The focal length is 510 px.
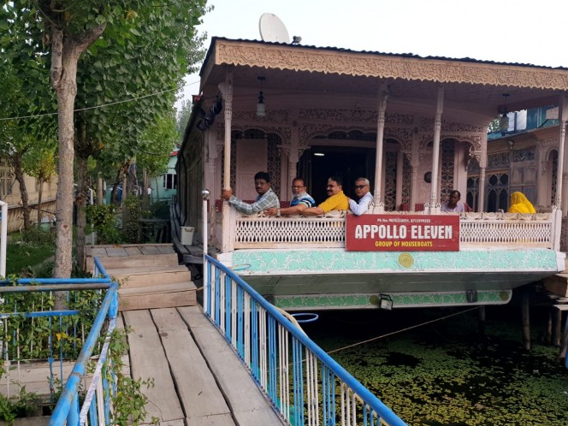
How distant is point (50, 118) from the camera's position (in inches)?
427

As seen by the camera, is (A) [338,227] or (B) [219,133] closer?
(A) [338,227]

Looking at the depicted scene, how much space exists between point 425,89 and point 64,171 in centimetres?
707

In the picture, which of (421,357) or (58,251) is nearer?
(58,251)

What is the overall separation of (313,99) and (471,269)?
4.67 m

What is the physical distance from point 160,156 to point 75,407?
23.8 m

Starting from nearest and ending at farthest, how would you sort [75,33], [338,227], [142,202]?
[75,33]
[338,227]
[142,202]

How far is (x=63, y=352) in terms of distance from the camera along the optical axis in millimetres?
5572

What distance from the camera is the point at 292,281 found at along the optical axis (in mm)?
8657

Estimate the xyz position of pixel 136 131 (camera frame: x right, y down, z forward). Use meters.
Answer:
(-2.93, -1.62, 10.39)

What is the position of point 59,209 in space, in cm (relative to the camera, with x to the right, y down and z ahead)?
(-262, -4, 613)

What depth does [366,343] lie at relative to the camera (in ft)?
34.6

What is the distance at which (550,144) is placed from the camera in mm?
13942

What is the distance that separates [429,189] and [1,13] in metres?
9.16

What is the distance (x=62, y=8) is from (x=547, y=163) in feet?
42.9

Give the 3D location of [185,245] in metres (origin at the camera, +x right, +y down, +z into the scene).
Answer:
(-2.38, 0.78, 12.49)

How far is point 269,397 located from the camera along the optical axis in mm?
4455

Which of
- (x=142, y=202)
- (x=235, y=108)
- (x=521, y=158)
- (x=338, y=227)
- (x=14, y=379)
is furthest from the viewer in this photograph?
(x=142, y=202)

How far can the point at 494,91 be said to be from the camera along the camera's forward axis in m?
10.2

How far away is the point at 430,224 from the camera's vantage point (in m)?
8.62

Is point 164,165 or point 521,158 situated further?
point 164,165

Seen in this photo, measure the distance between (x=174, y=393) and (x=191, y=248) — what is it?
23.5 ft

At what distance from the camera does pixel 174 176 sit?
40114 millimetres
